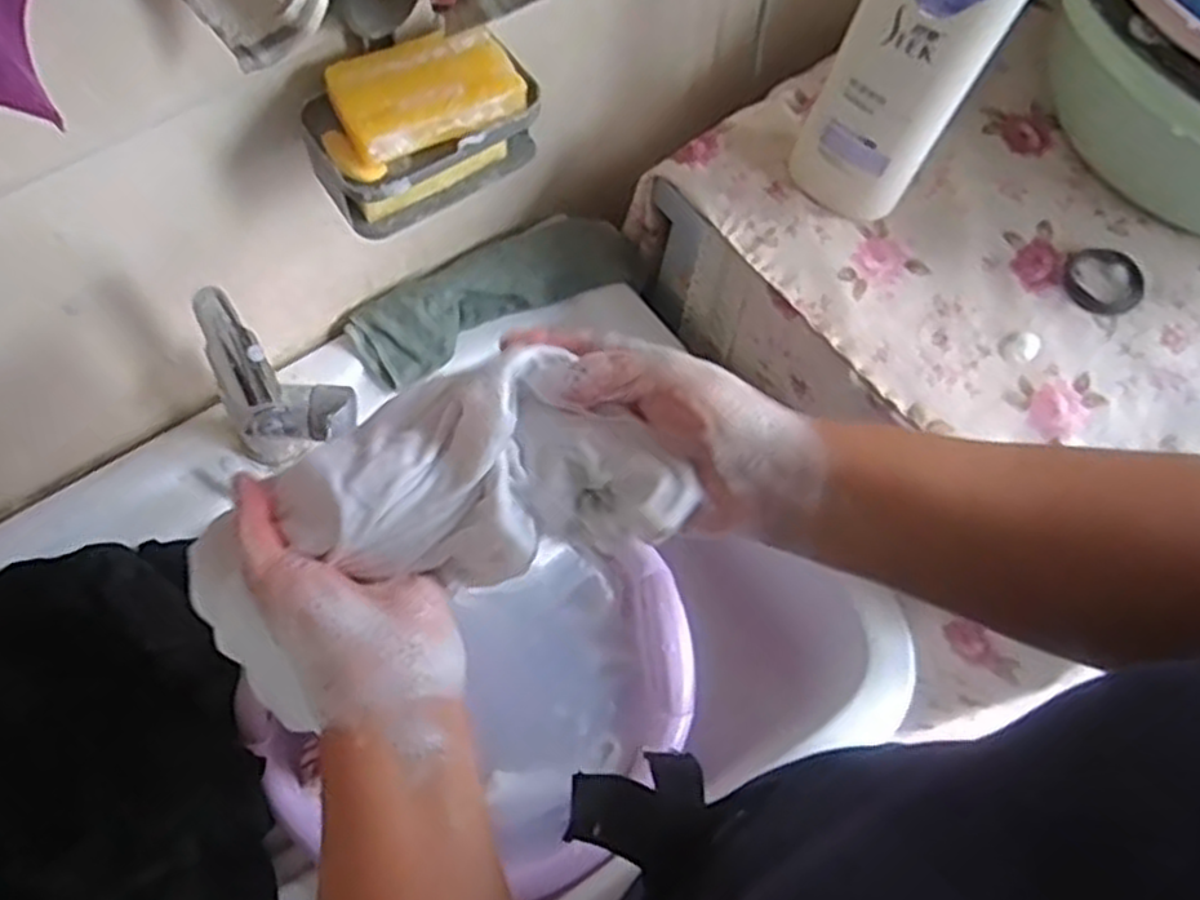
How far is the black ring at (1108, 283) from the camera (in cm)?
67.6
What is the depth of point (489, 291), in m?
0.77
